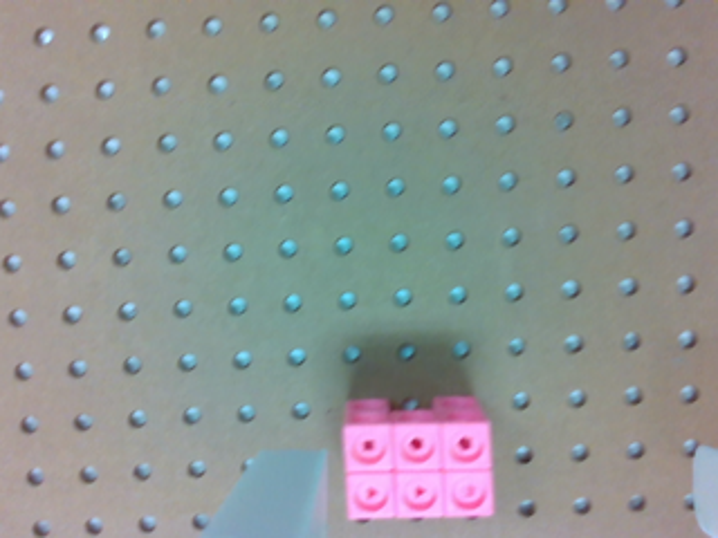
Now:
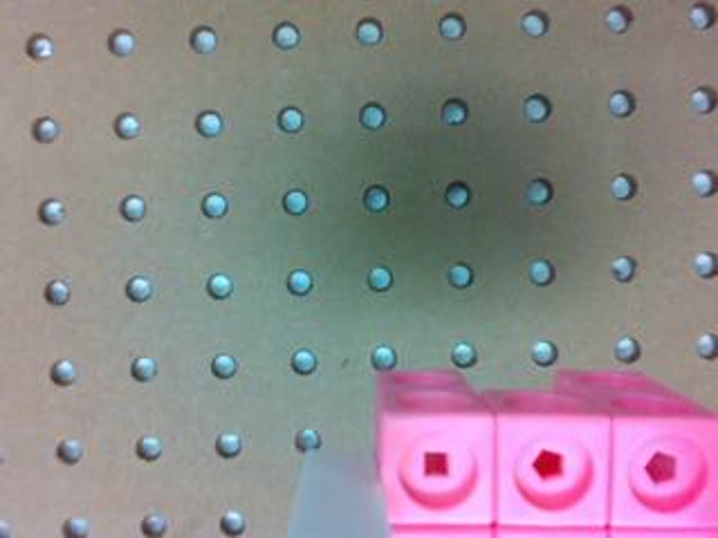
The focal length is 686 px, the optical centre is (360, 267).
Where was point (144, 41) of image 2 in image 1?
[188, 197]
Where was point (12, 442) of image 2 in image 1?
[101, 467]
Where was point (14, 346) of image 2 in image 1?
[102, 402]
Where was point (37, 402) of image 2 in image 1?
[118, 440]
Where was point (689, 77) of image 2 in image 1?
[558, 218]
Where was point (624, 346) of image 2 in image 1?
[518, 398]
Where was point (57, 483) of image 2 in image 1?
[132, 494]
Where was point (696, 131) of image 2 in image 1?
[563, 254]
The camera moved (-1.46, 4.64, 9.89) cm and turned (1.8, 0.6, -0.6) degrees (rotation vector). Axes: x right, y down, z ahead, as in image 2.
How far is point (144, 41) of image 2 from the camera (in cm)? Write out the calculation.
Match in image 1: (188, 197)
Lens distortion: small
Corrected for the turn = (188, 197) rotated by (-1.8, -0.6, 0.6) degrees = (181, 217)
Parallax in y = 217 - 41 = 176 px
Pixels from centre = 217 - 267 = -50 px
Depth = (focal length * move down - pixels from centre * move ahead) / parallax = (686 * 4.64 - (-50) * 9.89) / 176 = (3183.04 - (-494.5)) / 176 = 3677.54 / 176 = 20.9 cm
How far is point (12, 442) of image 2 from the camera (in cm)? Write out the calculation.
Match in image 1: (101, 467)
Lens distortion: small
Corrected for the turn = (101, 467) rotated by (-1.8, -0.6, 0.6) degrees = (88, 489)
Parallax in x = 88 - 12 = 76 px
Pixels from centre = 88 - 360 = -272 px
Depth = (focal length * move right - pixels from centre * move ahead) / parallax = (686 * (-1.46) - (-272) * 9.89) / 76 = (-1001.56 - (-2690.08)) / 76 = 1688.52 / 76 = 22.2 cm
